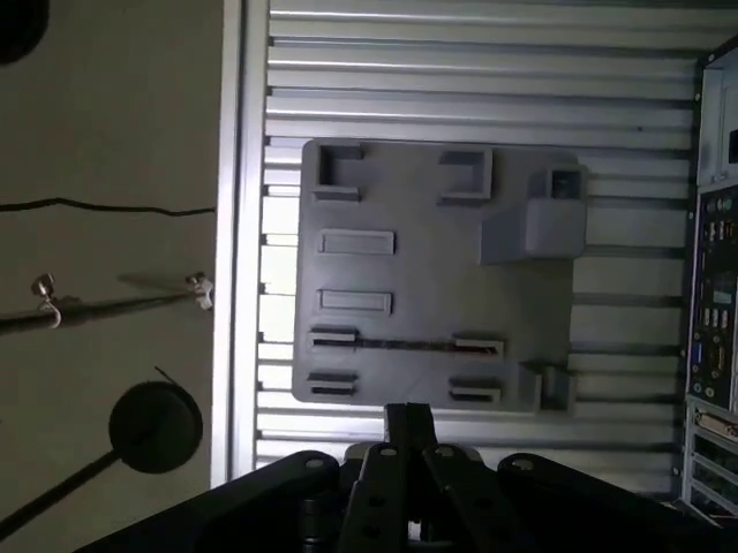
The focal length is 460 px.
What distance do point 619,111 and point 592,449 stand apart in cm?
27.3

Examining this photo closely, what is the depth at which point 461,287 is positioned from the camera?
0.358 metres

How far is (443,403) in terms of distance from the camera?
0.359 m

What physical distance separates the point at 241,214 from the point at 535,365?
0.263m

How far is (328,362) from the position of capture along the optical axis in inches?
14.14

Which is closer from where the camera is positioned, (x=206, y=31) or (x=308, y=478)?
(x=308, y=478)

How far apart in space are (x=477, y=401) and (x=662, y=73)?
298mm

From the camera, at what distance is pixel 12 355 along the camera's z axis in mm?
1186

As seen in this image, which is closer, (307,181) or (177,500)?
(307,181)

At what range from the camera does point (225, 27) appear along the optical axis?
1.196ft

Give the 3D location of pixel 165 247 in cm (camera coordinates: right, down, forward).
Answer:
(-52.6, -8.9, 116.8)

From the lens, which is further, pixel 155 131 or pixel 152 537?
pixel 155 131

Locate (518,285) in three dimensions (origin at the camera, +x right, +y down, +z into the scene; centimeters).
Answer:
(11.7, 0.3, 35.9)

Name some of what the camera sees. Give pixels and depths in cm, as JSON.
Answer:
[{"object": "grey fixture plate", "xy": [437, 271], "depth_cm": 35.8}, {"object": "thin dark strip", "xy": [407, 343], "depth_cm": 35.8}]

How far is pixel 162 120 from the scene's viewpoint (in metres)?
1.159

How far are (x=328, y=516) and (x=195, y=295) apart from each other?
764 millimetres

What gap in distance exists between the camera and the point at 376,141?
364 mm

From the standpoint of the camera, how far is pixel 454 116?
0.362 m
